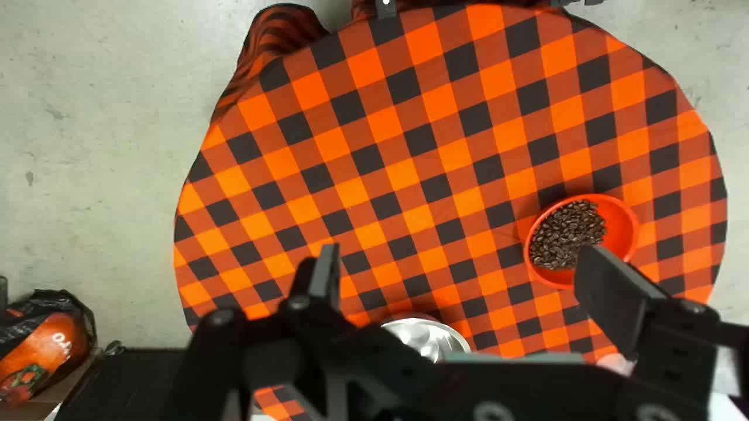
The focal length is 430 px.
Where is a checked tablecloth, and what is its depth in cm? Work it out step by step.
Position in the image: (409, 175)
Opposite edges: (198, 155), (726, 199)
Size in pixels = sqrt((726 - 198)^2 + (199 - 155)^2) = 530 px
Actual size: about 81.0 cm
Depth = focal length * actual size / size in pixels = 430 * 81.0 / 530 = 65.7 cm
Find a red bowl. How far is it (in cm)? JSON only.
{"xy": [621, 227], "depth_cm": 66.2}
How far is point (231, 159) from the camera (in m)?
0.642
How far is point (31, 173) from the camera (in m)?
1.423
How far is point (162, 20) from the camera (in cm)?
118.9
